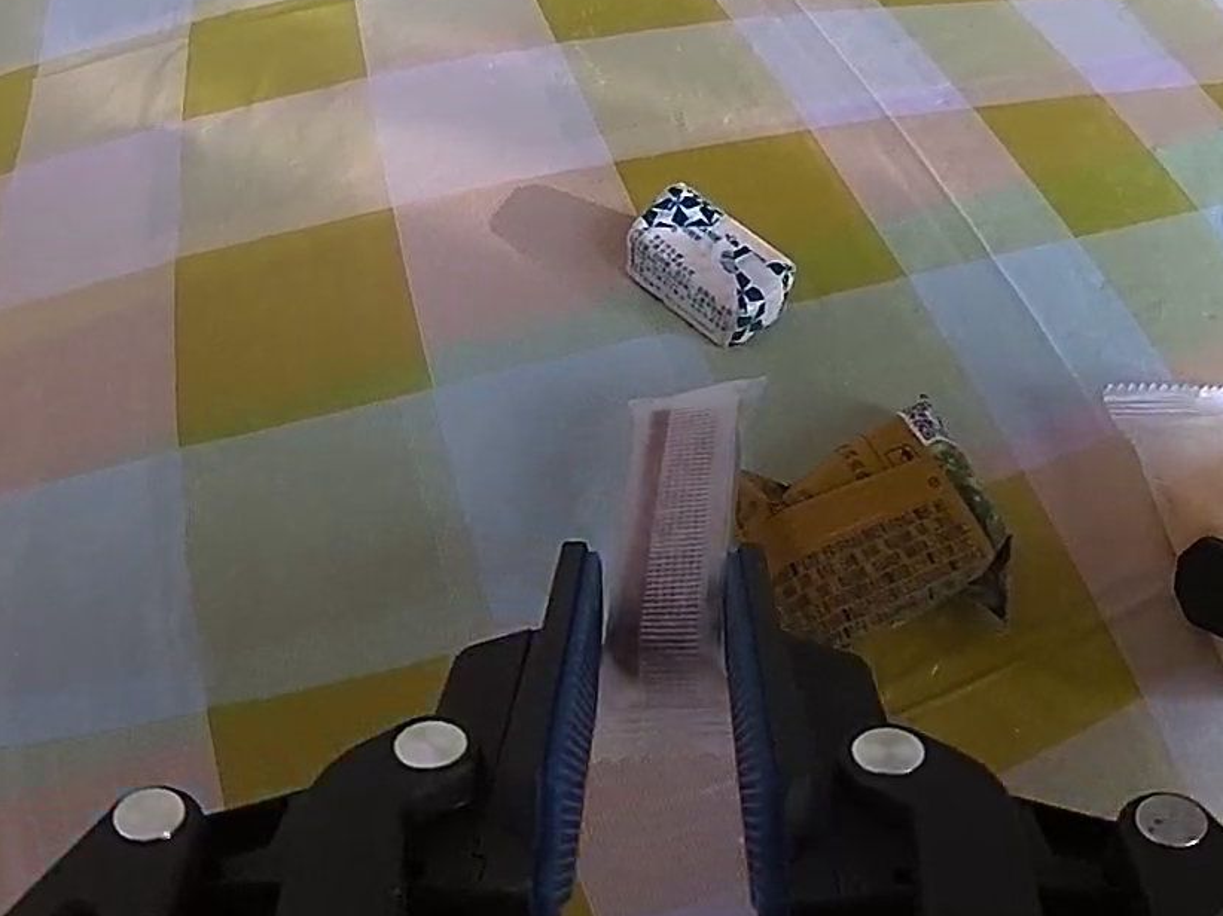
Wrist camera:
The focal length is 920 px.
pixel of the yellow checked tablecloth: (98, 191)
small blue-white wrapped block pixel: (707, 263)
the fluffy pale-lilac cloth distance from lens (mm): not in frame
